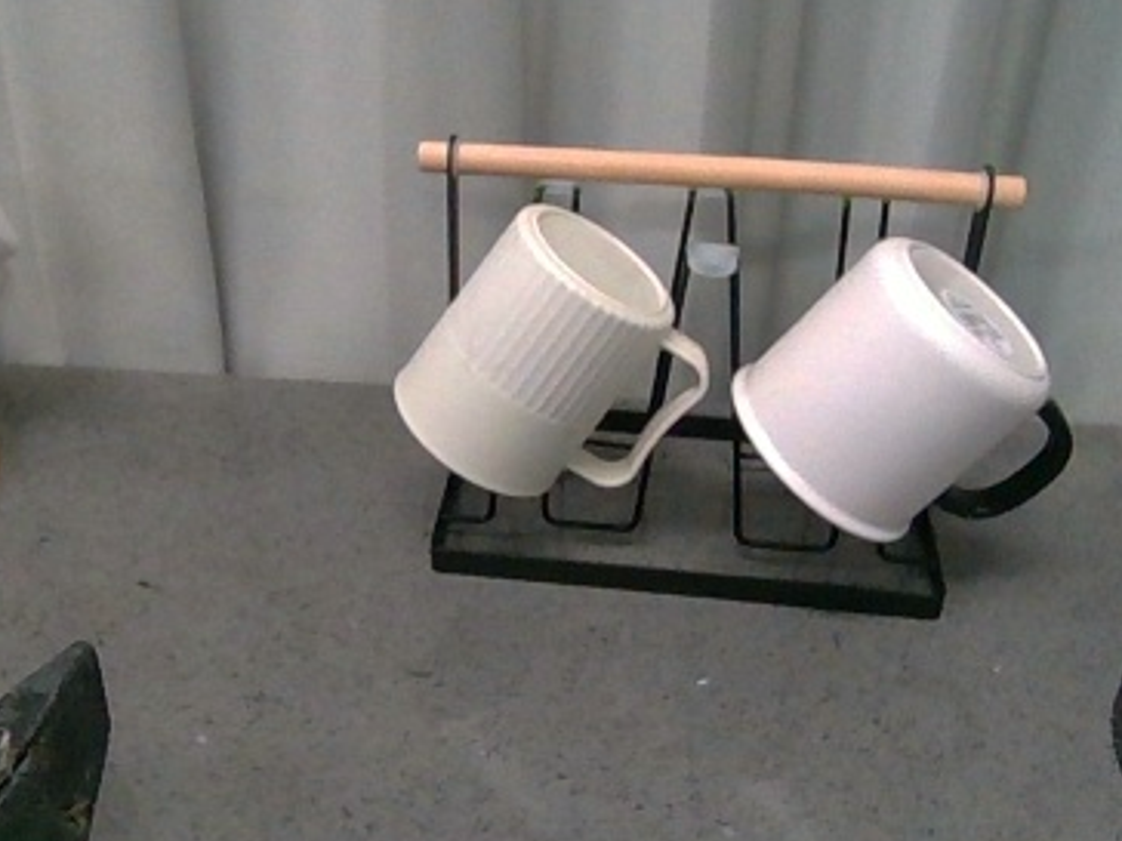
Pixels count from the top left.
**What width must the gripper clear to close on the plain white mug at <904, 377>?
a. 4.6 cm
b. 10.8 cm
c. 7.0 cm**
b. 10.8 cm

